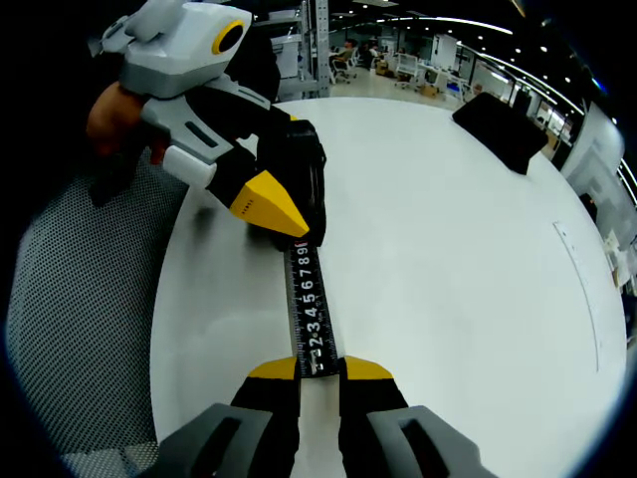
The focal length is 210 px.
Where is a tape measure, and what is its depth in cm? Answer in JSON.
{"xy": [317, 358], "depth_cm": 10.6}
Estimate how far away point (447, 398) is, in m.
0.104
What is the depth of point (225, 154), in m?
0.105
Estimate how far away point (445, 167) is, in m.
0.235
